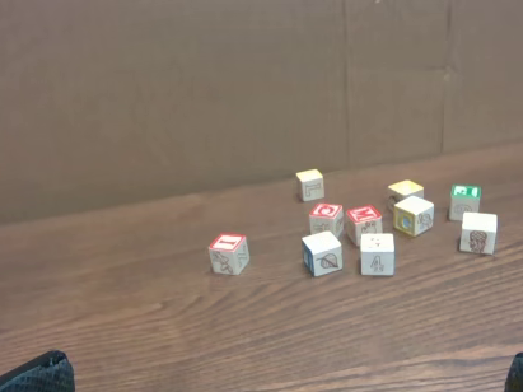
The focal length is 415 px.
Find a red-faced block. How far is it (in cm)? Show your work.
Location: (228, 252)
Endpoints: (229, 235), (229, 274)
Apparent span = 274 − 235 = 39 px
Real span ≈ 4.0 cm
Depth = focal length × real span ÷ apparent span = 415 × 4.0 ÷ 39 = 42.6 cm
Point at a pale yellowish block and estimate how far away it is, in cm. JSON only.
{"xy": [407, 192], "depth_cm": 47.2}
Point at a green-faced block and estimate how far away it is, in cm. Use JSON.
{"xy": [464, 201], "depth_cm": 45.0}
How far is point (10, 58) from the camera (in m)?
0.53
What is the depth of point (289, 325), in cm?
35.0
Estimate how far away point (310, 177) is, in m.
0.54
